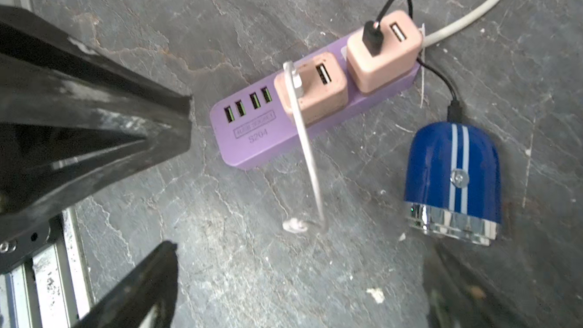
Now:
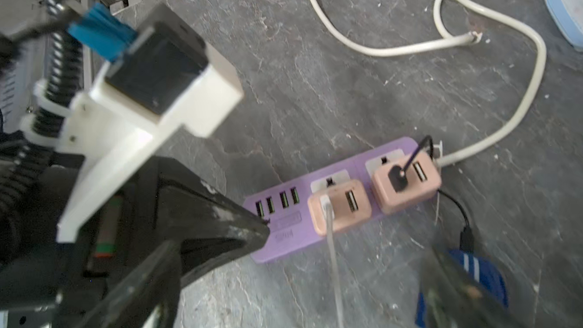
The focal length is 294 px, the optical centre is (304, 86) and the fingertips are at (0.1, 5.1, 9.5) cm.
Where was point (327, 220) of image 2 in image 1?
[294, 94]
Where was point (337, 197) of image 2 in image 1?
[306, 71]
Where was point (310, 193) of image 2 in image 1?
[276, 76]
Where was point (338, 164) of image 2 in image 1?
[311, 54]
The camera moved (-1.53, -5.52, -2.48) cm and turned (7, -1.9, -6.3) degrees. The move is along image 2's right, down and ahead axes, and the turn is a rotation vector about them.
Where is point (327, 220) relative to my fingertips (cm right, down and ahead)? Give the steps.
In image 1: (294, 94)
Lens distortion: small, but non-square pixels can throw off triangulation
Depth ≈ 18.6 cm
Right of the camera ≈ 1.5 cm
Down from the camera ≈ 7.9 cm
Offset = (right, down, depth) − fingertips = (1.5, 7.9, 18.6) − (0.1, 5.1, 9.5) = (1.4, 2.8, 9.1) cm
Between the fingers? no
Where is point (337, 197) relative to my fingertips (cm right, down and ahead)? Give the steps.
In image 1: (306, 71)
Lens distortion: small, but non-square pixels can throw off triangulation
Depth ≈ 19.5 cm
Right of the camera ≈ 2.2 cm
Down from the camera ≈ 6.8 cm
Offset = (right, down, depth) − fingertips = (2.2, 6.8, 19.5) − (0.1, 5.1, 9.5) = (2.1, 1.7, 10.0) cm
Between the fingers? no
